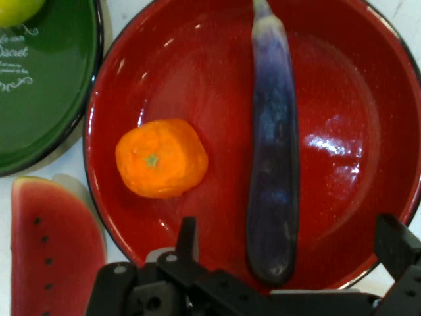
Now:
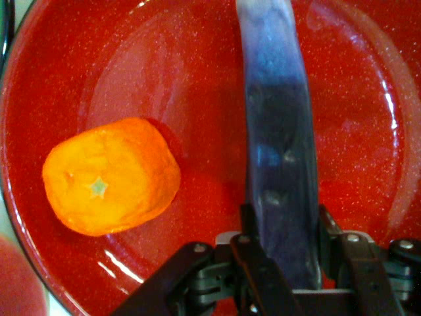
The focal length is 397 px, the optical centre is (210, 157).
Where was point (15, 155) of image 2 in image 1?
[96, 142]
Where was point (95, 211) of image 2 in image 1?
[148, 176]
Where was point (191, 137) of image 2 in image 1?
[216, 134]
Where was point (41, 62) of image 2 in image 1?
[117, 81]
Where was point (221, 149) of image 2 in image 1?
[238, 143]
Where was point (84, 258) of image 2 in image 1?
[137, 221]
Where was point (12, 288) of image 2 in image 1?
[85, 242]
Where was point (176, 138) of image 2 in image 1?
[206, 135]
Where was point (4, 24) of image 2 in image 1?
[95, 56]
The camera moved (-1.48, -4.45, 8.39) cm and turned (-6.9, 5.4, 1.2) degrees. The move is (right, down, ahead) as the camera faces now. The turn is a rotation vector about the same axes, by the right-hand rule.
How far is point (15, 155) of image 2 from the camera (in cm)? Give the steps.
Match in image 1: (96, 142)
Lens distortion: small
Corrected for the turn = (96, 142) rotated by (6.9, -5.4, -1.2) degrees = (52, 95)
Disparity in y = 95 − 155 = -60 px
Pixels from centre = 95 − 157 = -62 px
Depth = (focal length × move down − pixels from centre × move ahead) ÷ disparity = (397 × (-4.45) − (-62) × 8.39) ÷ (-60) = (-1766.65 − (-520.18)) ÷ (-60) = -1246.47 ÷ (-60) = 20.8 cm
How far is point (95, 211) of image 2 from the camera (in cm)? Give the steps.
Match in image 1: (148, 176)
Lens distortion: small
Corrected for the turn = (148, 176) rotated by (6.9, -5.4, -1.2) degrees = (109, 130)
Disparity in y = 130 − 211 = -81 px
Pixels from centre = 130 − 157 = -27 px
Depth = (focal length × move down − pixels from centre × move ahead) ÷ disparity = (397 × (-4.45) − (-27) × 8.39) ÷ (-81) = (-1766.65 − (-226.53)) ÷ (-81) = -1540.12 ÷ (-81) = 19.0 cm
